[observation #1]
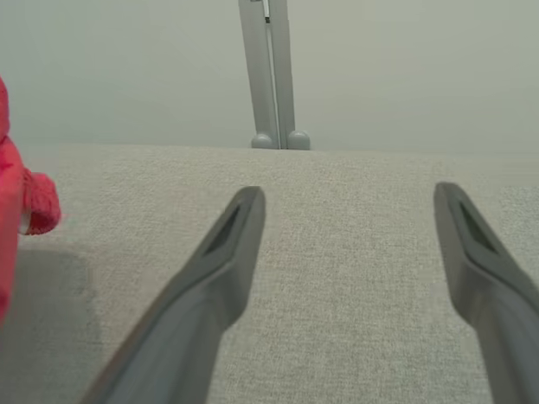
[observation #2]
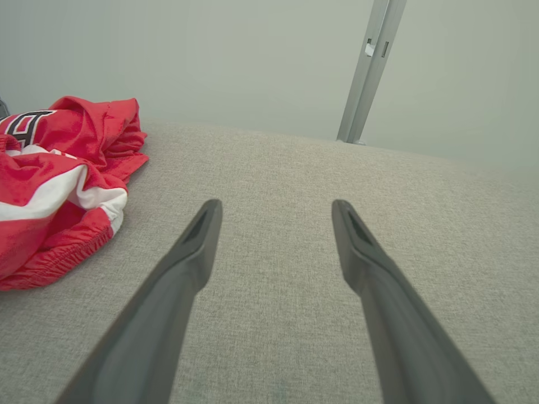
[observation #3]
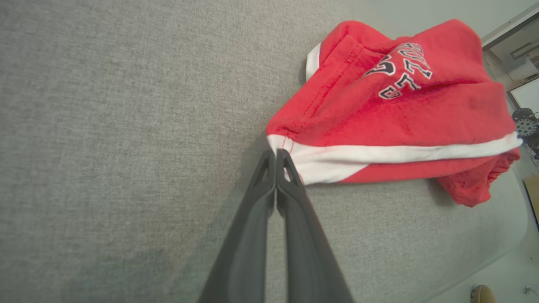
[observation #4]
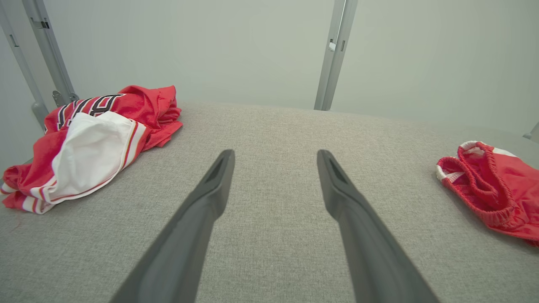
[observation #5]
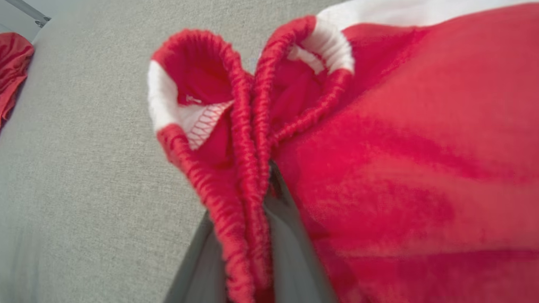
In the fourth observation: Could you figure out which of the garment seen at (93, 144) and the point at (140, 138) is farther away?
The point at (140, 138) is the farther one.

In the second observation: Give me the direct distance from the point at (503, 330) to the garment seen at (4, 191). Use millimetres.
Around 376 mm.

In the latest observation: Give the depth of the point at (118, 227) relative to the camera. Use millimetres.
Approximately 187 mm.

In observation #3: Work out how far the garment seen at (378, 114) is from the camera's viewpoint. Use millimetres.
About 140 mm.

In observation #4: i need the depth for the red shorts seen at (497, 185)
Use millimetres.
Its depth is about 237 mm.

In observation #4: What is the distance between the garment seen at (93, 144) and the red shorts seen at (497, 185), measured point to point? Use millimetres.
Roughly 495 mm.

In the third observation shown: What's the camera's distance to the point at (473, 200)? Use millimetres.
That's 199 mm.

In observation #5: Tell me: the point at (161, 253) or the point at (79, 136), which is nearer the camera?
The point at (161, 253) is closer to the camera.

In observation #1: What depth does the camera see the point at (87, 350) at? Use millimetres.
Maybe 244 mm.

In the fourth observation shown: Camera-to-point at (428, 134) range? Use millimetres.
Maybe 423 mm.

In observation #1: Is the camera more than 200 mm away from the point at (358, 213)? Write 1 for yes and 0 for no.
1

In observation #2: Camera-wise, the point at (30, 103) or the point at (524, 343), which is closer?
The point at (524, 343) is in front.

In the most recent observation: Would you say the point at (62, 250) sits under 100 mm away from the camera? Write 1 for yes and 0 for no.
0

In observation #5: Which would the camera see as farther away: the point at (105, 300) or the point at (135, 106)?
That would be the point at (135, 106).

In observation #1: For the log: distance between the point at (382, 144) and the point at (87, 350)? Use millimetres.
Straight line: 607 mm.

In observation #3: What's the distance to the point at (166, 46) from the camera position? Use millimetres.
I'd say 131 mm.

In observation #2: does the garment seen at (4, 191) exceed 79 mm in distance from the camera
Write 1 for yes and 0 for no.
1

